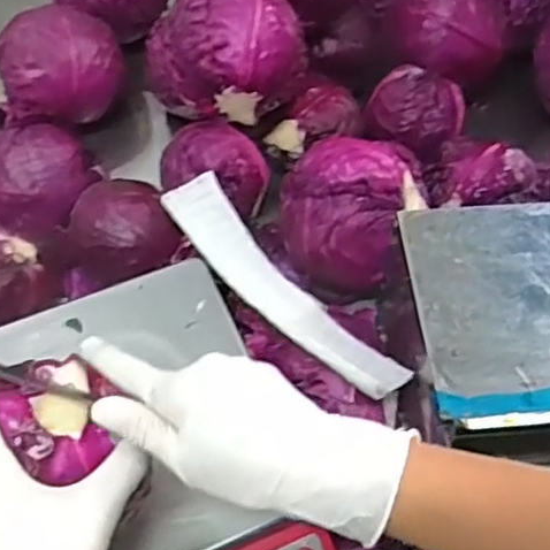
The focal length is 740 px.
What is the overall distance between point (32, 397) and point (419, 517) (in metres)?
0.216

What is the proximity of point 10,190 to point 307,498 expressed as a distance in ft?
1.436

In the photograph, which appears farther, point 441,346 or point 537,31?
point 537,31

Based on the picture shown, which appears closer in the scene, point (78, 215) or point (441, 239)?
point (441, 239)

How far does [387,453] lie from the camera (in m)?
0.356

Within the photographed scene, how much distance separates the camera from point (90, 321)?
22.50 inches

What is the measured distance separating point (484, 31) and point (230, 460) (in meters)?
0.568

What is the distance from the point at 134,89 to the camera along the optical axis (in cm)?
88.3

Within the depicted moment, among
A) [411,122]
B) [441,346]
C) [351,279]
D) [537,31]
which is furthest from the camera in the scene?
[537,31]

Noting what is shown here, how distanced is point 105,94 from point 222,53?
199mm

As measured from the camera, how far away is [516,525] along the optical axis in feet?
1.080

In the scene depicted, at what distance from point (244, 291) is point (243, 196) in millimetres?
119

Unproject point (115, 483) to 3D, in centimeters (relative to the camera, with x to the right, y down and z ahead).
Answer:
(-8.1, 10.6, 37.8)

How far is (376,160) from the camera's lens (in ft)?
2.081

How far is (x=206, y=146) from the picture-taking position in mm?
665

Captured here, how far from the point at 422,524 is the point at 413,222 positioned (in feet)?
0.859

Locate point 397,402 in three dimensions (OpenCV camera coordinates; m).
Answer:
(0.097, 0.100, 0.577)

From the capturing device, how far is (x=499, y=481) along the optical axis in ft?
1.099

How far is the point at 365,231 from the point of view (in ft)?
2.045

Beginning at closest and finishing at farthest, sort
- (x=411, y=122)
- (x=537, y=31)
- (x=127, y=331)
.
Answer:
(x=127, y=331)
(x=411, y=122)
(x=537, y=31)

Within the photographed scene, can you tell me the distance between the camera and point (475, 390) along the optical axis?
1.589 ft

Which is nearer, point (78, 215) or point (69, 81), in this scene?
point (78, 215)

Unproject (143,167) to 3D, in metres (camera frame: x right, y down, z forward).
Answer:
(-0.142, -0.117, 0.799)
